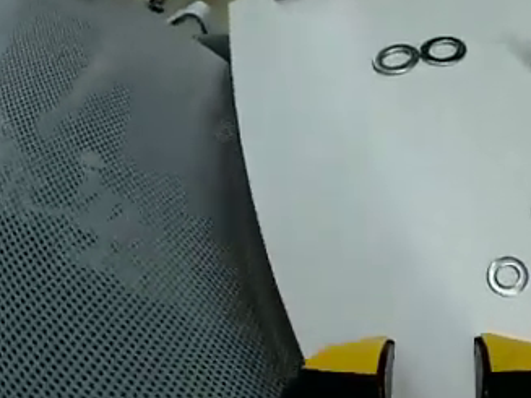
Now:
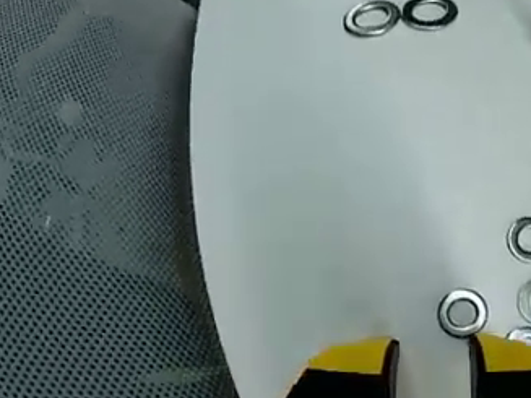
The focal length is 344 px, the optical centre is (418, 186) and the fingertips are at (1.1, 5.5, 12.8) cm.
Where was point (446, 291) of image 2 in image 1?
[488, 262]
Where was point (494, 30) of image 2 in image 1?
[497, 60]
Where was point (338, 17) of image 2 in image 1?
[367, 60]
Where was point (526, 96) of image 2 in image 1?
[530, 108]
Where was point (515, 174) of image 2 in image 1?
[530, 167]
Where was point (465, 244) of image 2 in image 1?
[493, 228]
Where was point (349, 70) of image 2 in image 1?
[381, 104]
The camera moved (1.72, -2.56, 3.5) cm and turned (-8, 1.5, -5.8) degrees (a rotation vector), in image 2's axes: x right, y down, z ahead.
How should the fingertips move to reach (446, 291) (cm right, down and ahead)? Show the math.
Match in image 1: (488, 262)
Lens distortion: small
With the camera's turn undone = (488, 262) rotated by (8, -1.5, 5.8) degrees = (472, 219)
Shift in y = 219 - 291 = -72 px
Pixels from centre = 219 - 186 = 33 px
Depth = (focal length * move down - pixels from centre * move ahead) / shift = (344 * (-2.56) - 33 * 3.5) / (-72) = (-880.64 - 115.5) / (-72) = -996.14 / (-72) = 13.8 cm
Right of the camera = (x - centre x) * depth / focal length = (446 - 418) * 13.8 / 344 = 1.1 cm
Down from the camera = (y - centre y) * depth / focal length = (291 - 186) * 13.8 / 344 = 4.2 cm
From the fingertips = (right, down, depth) - fingertips = (1.1, 4.2, 13.8) - (1.1, 5.5, 12.8) = (0.0, -1.3, 1.0) cm
Between the fingers? maybe
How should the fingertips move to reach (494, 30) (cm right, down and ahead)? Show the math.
Match in image 1: (497, 60)
Lens distortion: too large to triangulate
Estimated depth ~ 18.6 cm
Right of the camera ~ 4.5 cm
Down from the camera ~ -9.3 cm
From the fingertips = (right, down, depth) - fingertips = (4.5, -9.3, 18.6) - (1.1, 5.5, 12.8) = (3.4, -14.8, 5.8) cm
Between the fingers? no
